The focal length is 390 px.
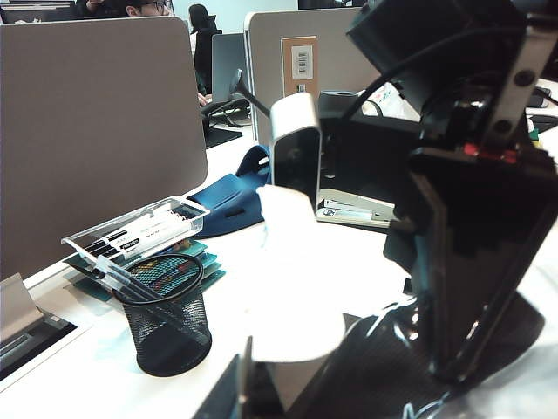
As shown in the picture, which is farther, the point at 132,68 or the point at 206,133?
the point at 206,133

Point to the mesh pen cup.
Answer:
(166, 323)

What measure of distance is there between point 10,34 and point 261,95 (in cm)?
55.1

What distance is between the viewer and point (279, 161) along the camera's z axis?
7.62 inches

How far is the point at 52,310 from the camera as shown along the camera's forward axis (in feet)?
1.732

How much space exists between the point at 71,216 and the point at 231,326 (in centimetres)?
31.3

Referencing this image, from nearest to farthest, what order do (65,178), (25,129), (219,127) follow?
(25,129)
(65,178)
(219,127)

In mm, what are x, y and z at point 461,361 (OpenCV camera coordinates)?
(61, 53, 140)

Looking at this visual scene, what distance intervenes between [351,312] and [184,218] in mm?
277

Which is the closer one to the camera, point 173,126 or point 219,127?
point 173,126

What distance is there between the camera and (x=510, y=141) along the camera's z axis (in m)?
0.162

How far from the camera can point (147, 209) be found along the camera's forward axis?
60.1 cm

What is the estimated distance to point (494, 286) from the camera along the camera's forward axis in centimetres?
15.0

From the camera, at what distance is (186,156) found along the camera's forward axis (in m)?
0.784

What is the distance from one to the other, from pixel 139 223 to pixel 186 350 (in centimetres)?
22.5

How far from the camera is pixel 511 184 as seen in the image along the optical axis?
0.156m

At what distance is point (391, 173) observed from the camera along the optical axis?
19.2 cm

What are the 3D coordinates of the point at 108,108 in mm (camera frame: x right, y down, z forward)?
(-276, -158, 617)
